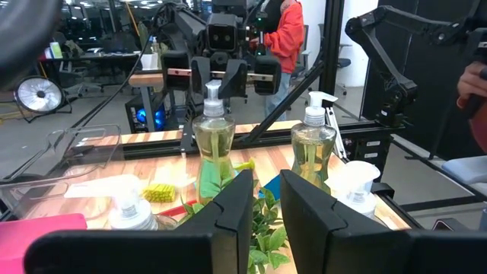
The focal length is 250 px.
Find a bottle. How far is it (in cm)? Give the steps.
Pixel: (313, 136)
Edge pixels: (292, 139), (334, 143)
Size in pixels = √((334 - 292)² + (143 - 139)²) = 42 px
True size ≈ 6.1 cm
Depth = focal length · true size / size in pixels = 250 · 6.1 / 42 = 36.3 cm
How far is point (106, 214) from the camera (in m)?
0.481
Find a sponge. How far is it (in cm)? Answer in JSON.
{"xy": [157, 193], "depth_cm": 52.1}
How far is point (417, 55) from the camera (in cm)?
222.6
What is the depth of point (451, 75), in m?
1.960
